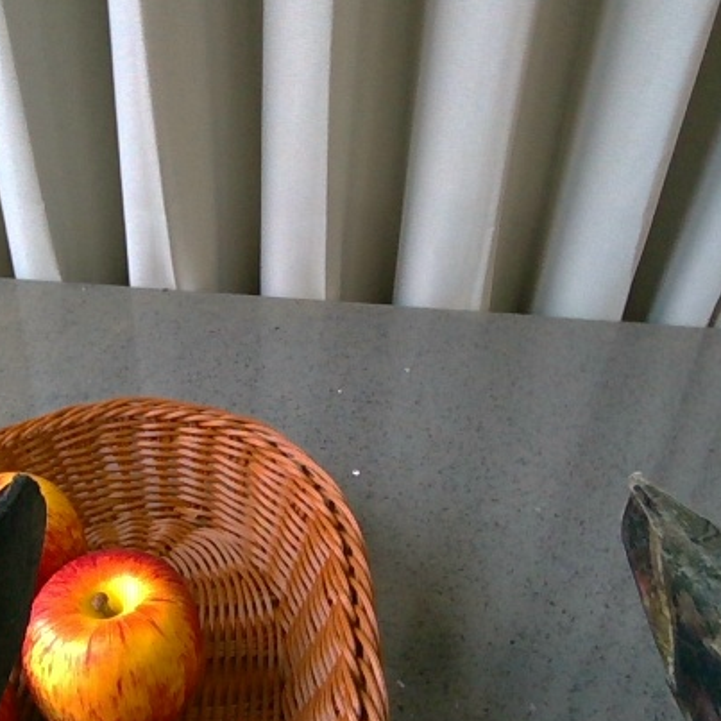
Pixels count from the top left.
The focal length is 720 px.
end effector lateral offset to the basket seen at 197,485: left: 4.5 cm
end effector lateral offset to the apple seen at 113,637: left: 6.4 cm
Up or down in image to aim the jaws at the apple seen at 113,637: down
remaining stroke from fingertips to the apple seen at 113,637: 9.8 cm
